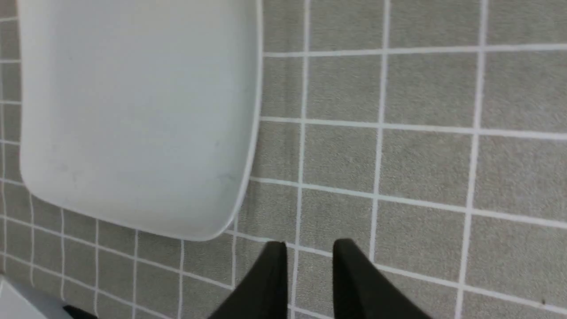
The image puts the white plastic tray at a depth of 31cm.
